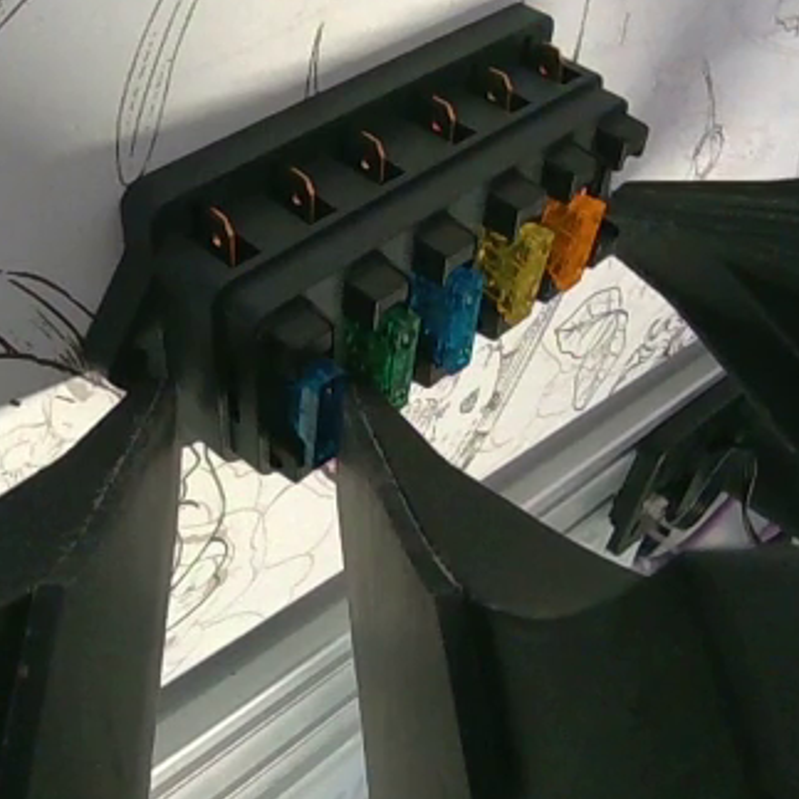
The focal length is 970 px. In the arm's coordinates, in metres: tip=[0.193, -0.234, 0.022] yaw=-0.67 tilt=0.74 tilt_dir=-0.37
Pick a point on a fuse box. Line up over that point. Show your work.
Fuse box: at (392, 241)
Going straight down, the gripper lands at: (225, 399)
Gap right in the image: about 0.027 m
Gap up in the image: about 0.020 m
Image right, in the arm's axes = (cos(yaw), sin(yaw)) = (cos(-0.67), sin(-0.67)) = (0.784, -0.621)
Image up, in the arm's axes = (-sin(yaw), cos(yaw)) = (0.621, 0.784)
Move = gap right * image right + gap up * image up = 0.027 * (0.784, -0.621) + 0.020 * (0.621, 0.784) = (0.034, -0.001) m
New position = tip + move = (0.193, -0.234) + (0.034, -0.001) = (0.227, -0.235) m
Length of the move = sqrt(0.034^2 + (-0.001)^2) = 0.034 m
Lined up already (within 0.02 m)? 0.034 >= 0.02, so no
